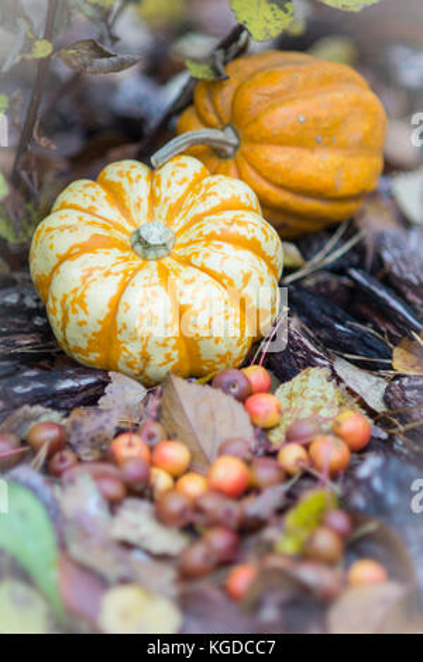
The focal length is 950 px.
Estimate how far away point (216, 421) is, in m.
0.32
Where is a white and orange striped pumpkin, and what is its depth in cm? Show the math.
Position in the image: (157, 269)
Opposite edges: (30, 261), (278, 275)
Size in pixels = √((278 − 30)² + (275 − 261)²) = 248 px
Real size ≈ 9.1 cm
Depth = focal length × real size ÷ size in pixels = 950 × 9.1 ÷ 248 = 34.9 cm
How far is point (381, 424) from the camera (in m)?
0.34
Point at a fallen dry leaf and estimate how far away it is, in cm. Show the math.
Position in the image: (202, 419)
Opposite edges: (164, 390), (251, 438)
Size in pixels = √((251 − 164)² + (438 − 390)²) = 99 px
Real size ≈ 3.3 cm
Depth = focal length × real size ÷ size in pixels = 950 × 3.3 ÷ 99 = 31.7 cm
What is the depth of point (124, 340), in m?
0.34
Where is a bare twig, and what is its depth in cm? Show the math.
Position in the image: (325, 257)
Opposite edges: (282, 283), (364, 231)
Size in pixels = √((364 − 282)² + (283 − 231)²) = 97 px
Real size ≈ 4.3 cm
Depth = focal length × real size ÷ size in pixels = 950 × 4.3 ÷ 97 = 42.1 cm
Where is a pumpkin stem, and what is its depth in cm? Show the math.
Position in the image: (199, 138)
Opposite edges: (151, 157), (237, 137)
Size in pixels = √((237 − 151)² + (157 − 137)²) = 88 px
Real size ≈ 3.6 cm
Depth = focal length × real size ÷ size in pixels = 950 × 3.6 ÷ 88 = 38.9 cm
